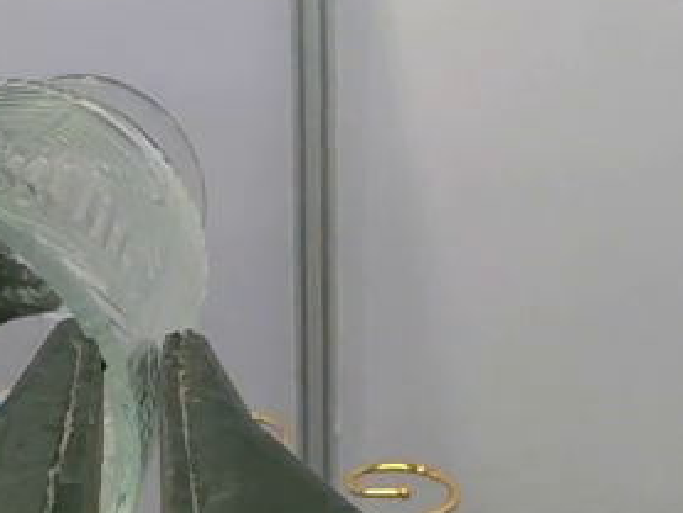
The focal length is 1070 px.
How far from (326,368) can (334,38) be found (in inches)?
12.58

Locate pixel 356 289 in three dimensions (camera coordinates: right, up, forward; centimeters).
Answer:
(0.9, -3.1, 102.7)

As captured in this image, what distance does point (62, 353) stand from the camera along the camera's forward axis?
0.410 feet

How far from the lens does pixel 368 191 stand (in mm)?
997

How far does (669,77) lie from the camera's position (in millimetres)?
762

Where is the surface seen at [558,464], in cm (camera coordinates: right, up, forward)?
(16.4, -16.2, 88.0)

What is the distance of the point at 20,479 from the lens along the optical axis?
0.286 feet

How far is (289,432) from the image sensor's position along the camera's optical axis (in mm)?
1075

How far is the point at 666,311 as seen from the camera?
790 mm

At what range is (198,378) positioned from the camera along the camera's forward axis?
0.388 ft

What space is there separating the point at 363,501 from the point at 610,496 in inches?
11.11

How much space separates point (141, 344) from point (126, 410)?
1.3 cm

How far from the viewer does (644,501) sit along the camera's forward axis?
823mm

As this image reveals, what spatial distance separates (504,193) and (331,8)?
10.01 inches

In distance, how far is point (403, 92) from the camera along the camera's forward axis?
94.7 centimetres

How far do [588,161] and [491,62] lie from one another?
11.5 cm

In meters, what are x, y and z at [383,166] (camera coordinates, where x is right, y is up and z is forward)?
(0.033, 0.081, 0.978)
